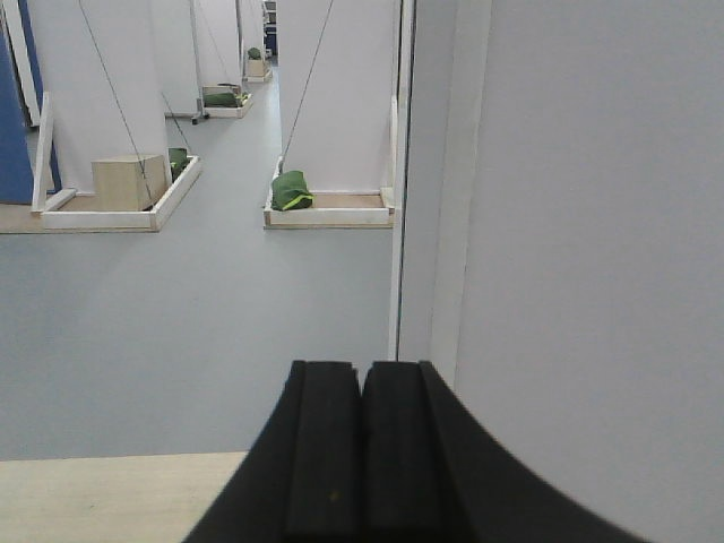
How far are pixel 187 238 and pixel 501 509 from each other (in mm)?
2684

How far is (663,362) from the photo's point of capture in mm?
598

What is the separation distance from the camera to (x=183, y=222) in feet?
9.297

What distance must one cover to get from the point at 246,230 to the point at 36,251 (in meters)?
0.894

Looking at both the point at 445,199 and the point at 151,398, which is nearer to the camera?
the point at 445,199

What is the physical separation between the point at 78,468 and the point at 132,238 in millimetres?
1515

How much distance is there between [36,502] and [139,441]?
246 millimetres

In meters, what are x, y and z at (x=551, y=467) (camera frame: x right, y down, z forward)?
(0.215, 0.243, 0.641)

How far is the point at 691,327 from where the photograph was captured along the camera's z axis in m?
0.584

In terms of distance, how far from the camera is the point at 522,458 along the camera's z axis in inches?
25.06

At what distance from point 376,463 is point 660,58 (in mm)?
513

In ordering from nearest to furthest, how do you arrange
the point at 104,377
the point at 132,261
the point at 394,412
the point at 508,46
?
the point at 394,412 < the point at 508,46 < the point at 104,377 < the point at 132,261

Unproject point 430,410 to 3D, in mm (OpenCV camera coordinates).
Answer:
(12, 27, 95)

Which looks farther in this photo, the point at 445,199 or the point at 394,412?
the point at 445,199

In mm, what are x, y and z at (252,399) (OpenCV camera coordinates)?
(-294, 398, 1522)

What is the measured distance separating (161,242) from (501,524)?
105.26 inches

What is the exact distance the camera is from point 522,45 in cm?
47.6

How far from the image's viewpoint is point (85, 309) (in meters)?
1.974

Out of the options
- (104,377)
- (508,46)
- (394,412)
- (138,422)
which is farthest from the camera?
(104,377)

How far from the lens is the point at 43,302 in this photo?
2.011 m

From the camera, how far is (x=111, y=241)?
257.9 cm

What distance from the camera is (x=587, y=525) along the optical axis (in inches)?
2.69

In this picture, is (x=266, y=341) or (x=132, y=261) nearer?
(x=266, y=341)
